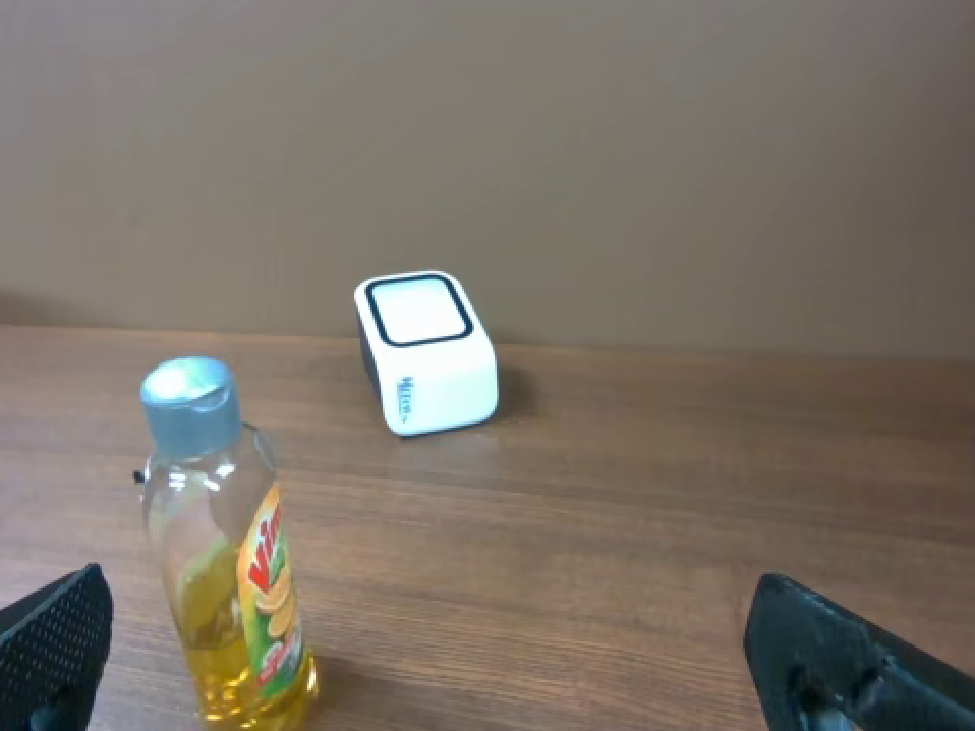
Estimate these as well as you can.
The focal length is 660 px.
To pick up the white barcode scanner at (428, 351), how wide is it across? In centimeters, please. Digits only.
9.3
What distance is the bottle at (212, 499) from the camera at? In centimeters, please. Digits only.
22.7
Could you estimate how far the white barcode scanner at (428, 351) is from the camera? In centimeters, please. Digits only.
48.3
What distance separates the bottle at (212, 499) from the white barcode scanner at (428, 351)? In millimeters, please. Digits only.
272
